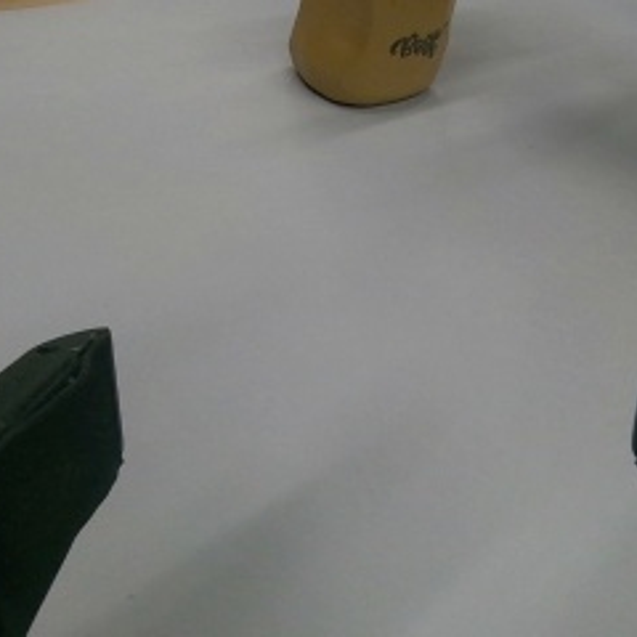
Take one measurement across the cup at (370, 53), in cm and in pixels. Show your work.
Physical size ≈ 8.2 cm
Endpoints: (290, 53), (444, 53)
Size in the image = 444 - 290 = 154 px
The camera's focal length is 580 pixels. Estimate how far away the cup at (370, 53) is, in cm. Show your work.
Distance = focal length * physical size / size in the image = 580 * 8.2 / 154 = 30.9 cm
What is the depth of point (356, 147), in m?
0.280
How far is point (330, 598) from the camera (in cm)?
13.7
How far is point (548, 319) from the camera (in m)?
0.213
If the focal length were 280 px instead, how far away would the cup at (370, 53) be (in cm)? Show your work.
Distance = focal length * physical size / size in the image = 280 * 8.2 / 154 = 14.9 cm
